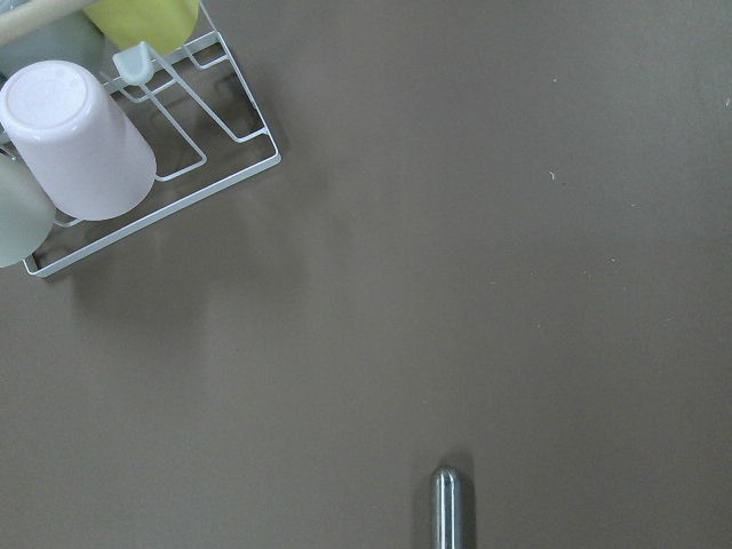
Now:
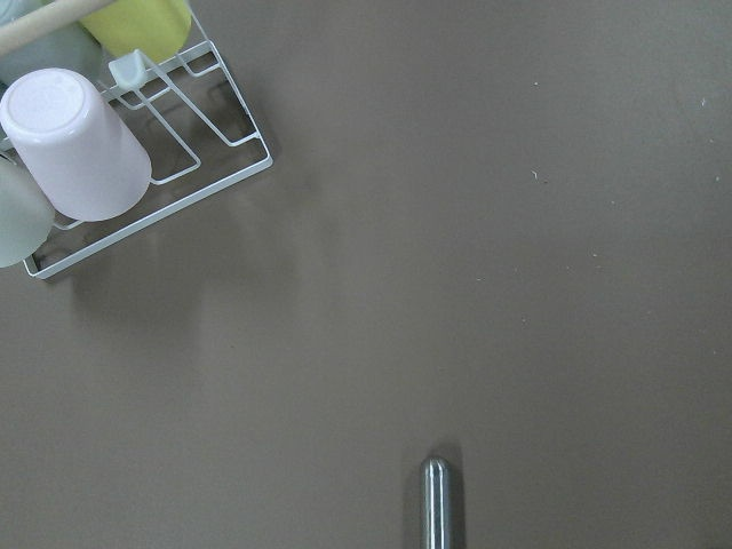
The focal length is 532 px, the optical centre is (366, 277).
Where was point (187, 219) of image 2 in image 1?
[191, 217]
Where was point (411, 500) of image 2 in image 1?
[421, 510]
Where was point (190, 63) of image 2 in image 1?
[196, 54]
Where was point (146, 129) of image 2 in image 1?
[150, 123]
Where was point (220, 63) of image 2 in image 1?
[227, 55]
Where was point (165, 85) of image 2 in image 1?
[170, 77]
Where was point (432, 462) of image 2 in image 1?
[444, 472]
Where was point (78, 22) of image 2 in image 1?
[81, 11]
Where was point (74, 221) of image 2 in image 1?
[76, 219]
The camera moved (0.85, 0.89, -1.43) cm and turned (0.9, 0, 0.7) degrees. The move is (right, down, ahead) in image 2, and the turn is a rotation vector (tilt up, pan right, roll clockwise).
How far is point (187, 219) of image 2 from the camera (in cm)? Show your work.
Same point in image 1: (191, 217)
Lens distortion: small
With the camera's turn undone = (191, 217) rotated by (-0.9, 0, -0.7) degrees = (191, 228)
Parallax in y = 228 - 219 = 9 px, too small to triangulate
Estimated depth: about 46.6 cm
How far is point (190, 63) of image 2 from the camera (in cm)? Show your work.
Same point in image 1: (196, 54)
Lens distortion: small
With the camera's turn undone = (196, 54) rotated by (-0.9, 0, -0.7) degrees = (194, 66)
Parallax in x = 194 - 190 = 4 px, too small to triangulate
Estimated depth: about 49.1 cm
